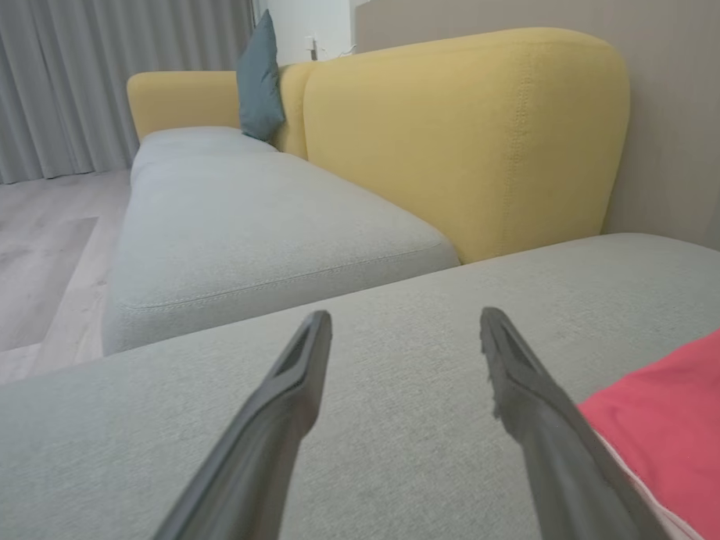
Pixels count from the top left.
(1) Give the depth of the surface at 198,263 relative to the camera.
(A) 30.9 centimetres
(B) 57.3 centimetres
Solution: (B) 57.3 centimetres
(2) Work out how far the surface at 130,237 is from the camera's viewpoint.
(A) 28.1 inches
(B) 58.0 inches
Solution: (A) 28.1 inches
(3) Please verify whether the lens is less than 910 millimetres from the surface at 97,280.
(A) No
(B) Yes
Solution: (A) No
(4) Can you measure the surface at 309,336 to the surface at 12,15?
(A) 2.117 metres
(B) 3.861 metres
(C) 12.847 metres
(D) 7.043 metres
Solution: (B) 3.861 metres
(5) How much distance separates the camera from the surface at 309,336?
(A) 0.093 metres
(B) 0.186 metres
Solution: (A) 0.093 metres
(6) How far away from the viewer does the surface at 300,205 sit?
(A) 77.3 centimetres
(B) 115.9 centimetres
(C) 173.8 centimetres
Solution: (A) 77.3 centimetres
